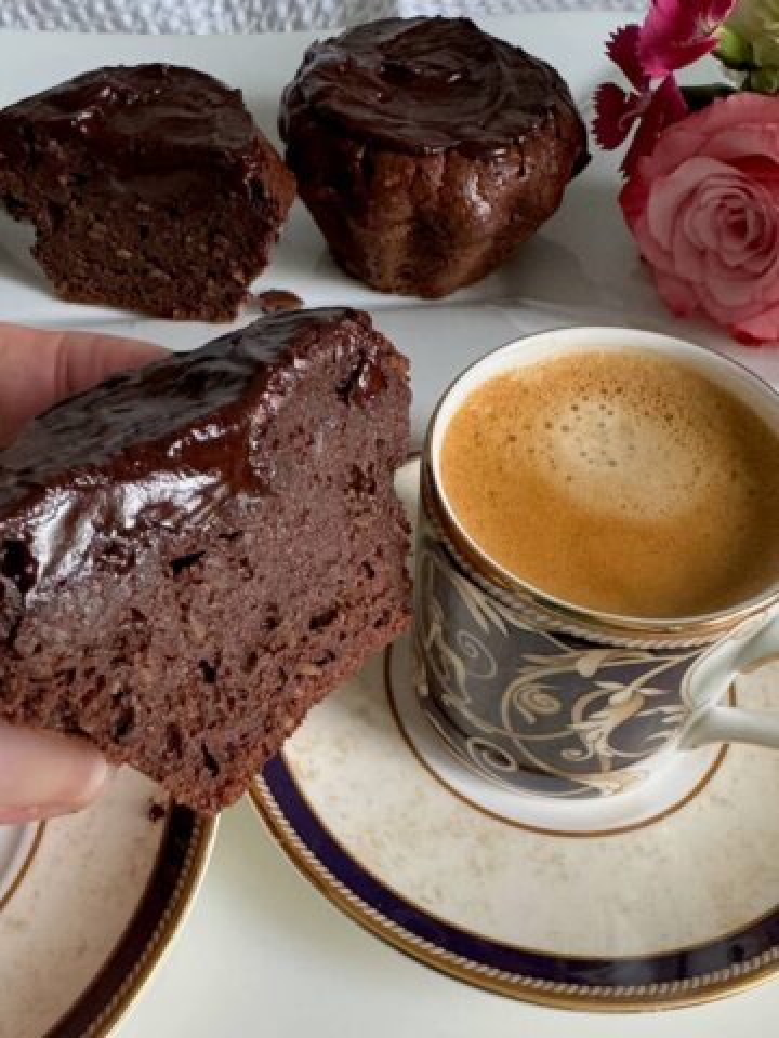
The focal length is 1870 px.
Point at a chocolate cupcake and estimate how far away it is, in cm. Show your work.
Position in the image: (427, 150)
Edges: (280, 128), (578, 167)
Size in pixels = sqrt((578 - 280)^2 + (167 - 128)^2) = 301 px
Real size: about 7.3 cm
Depth = focal length * real size / size in pixels = 1870 * 7.3 / 301 = 45.4 cm
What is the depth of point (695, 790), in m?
0.34
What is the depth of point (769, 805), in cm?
33.9
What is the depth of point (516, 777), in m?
0.34
